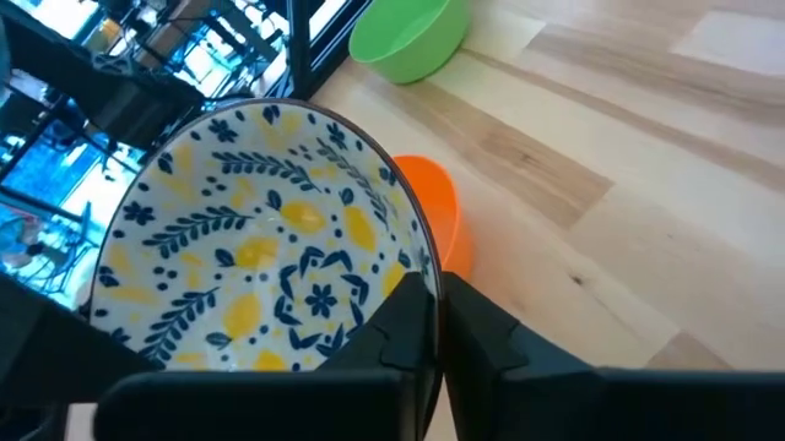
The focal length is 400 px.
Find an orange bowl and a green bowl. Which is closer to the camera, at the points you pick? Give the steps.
Orange bowl: pixel (426, 175), depth ≈ 26.9 cm
Green bowl: pixel (390, 28), depth ≈ 41.3 cm
Compare the depths: 26.9 < 41.3
Closer: orange bowl
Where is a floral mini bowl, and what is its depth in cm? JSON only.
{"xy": [268, 238], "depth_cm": 15.2}
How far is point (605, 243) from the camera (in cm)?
21.3
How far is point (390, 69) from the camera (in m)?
0.365
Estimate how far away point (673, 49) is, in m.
0.242
